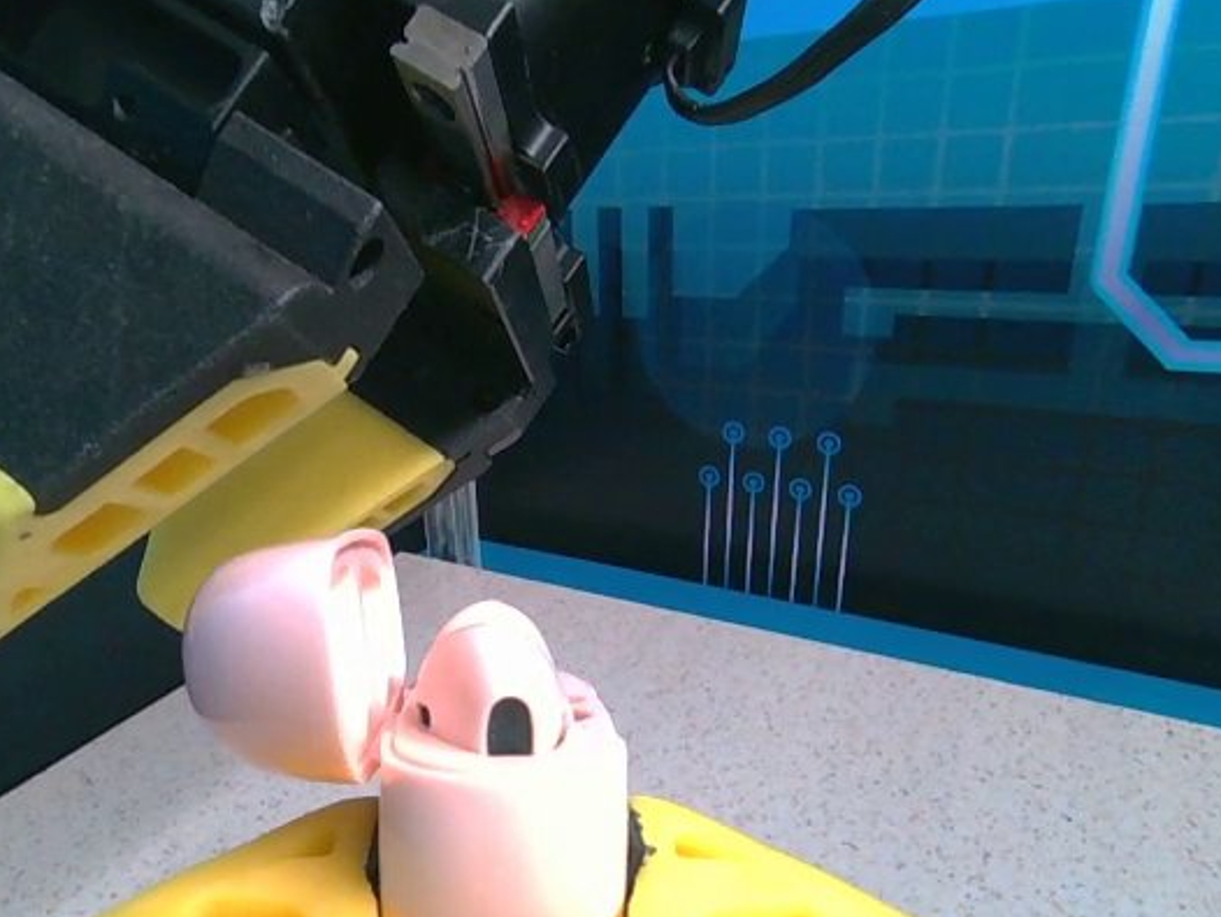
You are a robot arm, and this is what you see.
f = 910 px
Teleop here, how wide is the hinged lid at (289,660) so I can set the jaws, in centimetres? 2.0 cm
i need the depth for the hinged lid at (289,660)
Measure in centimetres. 7.4 cm
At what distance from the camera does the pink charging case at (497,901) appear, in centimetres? 7.0 cm
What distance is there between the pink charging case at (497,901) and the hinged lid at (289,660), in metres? 0.025 m
